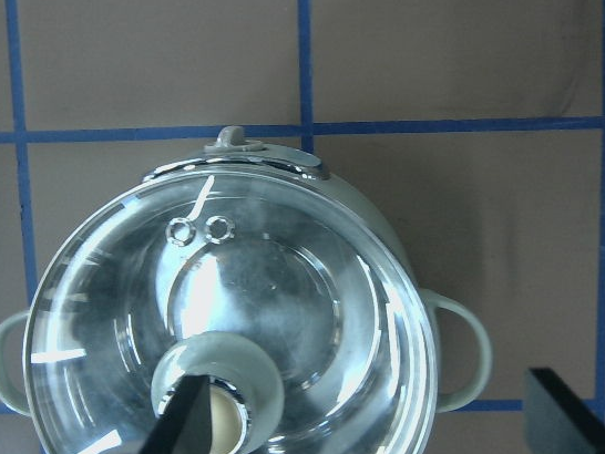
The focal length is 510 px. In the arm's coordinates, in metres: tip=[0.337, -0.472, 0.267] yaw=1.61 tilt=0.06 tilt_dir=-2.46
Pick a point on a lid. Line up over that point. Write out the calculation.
Lid: at (239, 251)
Where the gripper would land: (353, 261)
Offset right in the picture: about -0.085 m
Offset up in the picture: about 0.005 m
Picture right, in the arm's axes = (cos(yaw), sin(yaw)) = (cos(1.61), sin(1.61)) = (-0.039, 0.999)
Picture up, in the arm's axes = (-sin(yaw), cos(yaw)) = (-0.999, -0.039)
Move = offset right * picture right + offset up * picture up = -0.085 * (-0.039, 0.999) + 0.005 * (-0.999, -0.039) = (-0.002, -0.085) m
Target = tip + move = (0.337, -0.472) + (-0.002, -0.085) = (0.335, -0.557) m
Distance to move = sqrt((-0.002)^2 + (-0.085)^2) = 0.085 m
Already lined up (within 0.02 m)? 0.085 >= 0.02, so no
